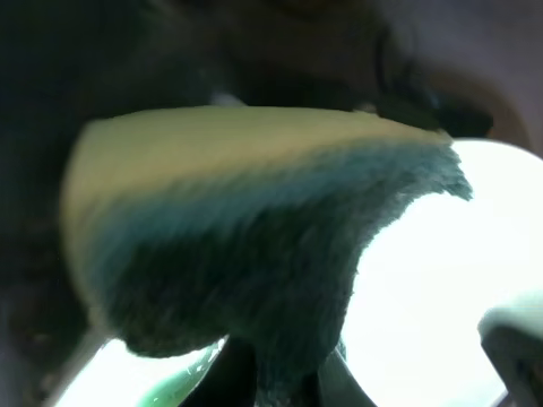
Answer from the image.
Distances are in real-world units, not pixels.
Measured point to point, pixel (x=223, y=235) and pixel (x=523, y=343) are 6 inches apart.
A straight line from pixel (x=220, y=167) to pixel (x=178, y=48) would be 1 inch long.
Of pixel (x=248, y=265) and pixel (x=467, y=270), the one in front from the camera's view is pixel (x=248, y=265).
